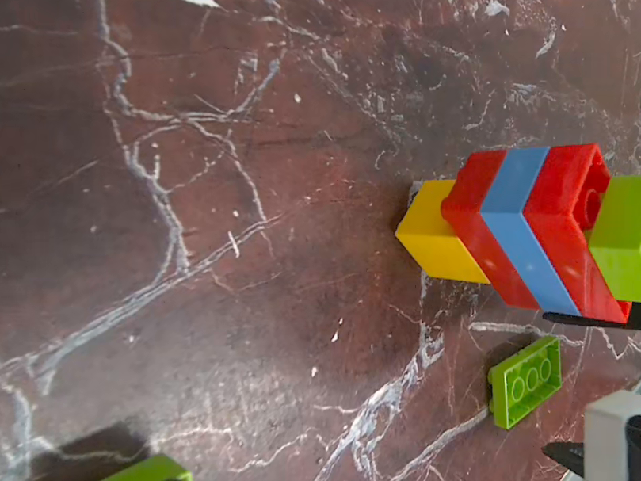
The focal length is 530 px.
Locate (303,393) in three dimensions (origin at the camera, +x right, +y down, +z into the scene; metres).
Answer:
(-0.004, 0.056, 0.226)

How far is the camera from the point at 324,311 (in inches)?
9.04

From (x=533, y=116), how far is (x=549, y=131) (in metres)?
0.023

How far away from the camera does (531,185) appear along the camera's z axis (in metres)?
0.181

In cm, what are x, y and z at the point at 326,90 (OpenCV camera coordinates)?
(0.4, -5.9, 22.4)

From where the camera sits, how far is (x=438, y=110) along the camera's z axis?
0.267 meters

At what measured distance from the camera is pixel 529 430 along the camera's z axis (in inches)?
13.06

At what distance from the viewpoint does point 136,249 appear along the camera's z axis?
0.186m

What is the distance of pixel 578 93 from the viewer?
35.7cm

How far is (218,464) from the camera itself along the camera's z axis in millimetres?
207

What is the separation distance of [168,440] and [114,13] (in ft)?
0.417

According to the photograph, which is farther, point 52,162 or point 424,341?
point 424,341

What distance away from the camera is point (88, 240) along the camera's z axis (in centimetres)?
17.8

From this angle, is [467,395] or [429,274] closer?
[429,274]

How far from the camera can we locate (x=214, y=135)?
0.198 metres

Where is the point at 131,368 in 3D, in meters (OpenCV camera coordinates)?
(-0.054, 0.036, 0.188)

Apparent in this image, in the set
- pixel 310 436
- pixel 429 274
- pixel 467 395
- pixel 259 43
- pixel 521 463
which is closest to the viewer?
pixel 259 43

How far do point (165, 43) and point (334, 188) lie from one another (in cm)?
8.0

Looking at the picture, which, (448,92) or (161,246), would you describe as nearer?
(161,246)

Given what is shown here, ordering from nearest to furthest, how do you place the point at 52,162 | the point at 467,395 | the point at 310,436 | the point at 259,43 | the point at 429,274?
the point at 52,162
the point at 259,43
the point at 310,436
the point at 429,274
the point at 467,395

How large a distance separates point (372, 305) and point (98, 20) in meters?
0.144

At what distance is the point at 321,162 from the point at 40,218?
3.78 inches

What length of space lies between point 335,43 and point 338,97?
0.021m
